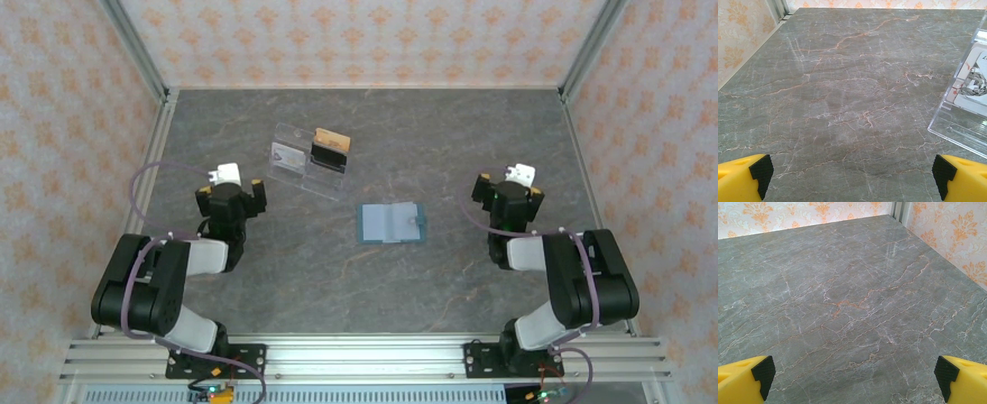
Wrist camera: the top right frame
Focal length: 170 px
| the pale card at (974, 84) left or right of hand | right |
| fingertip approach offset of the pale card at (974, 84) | 7.4 cm |
